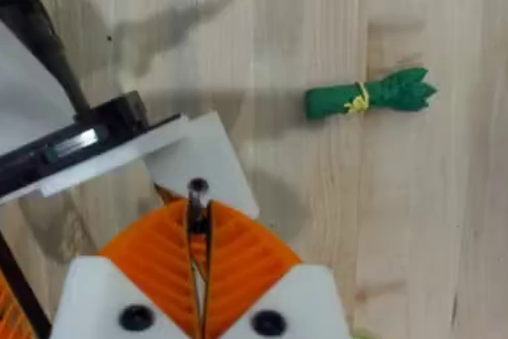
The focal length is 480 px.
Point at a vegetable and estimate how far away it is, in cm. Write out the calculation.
Pixel: (371, 97)
Edge pixels: (304, 99), (434, 87)
Size in the image = √((434 − 304)² + (99 − 87)²) = 131 px
Physical size ≈ 9.8 cm
Depth = focal length × physical size ÷ size in the image = 480 × 9.8 ÷ 131 = 35.9 cm
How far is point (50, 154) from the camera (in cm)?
21.1
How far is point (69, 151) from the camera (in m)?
0.212
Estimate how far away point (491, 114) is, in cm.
40.4
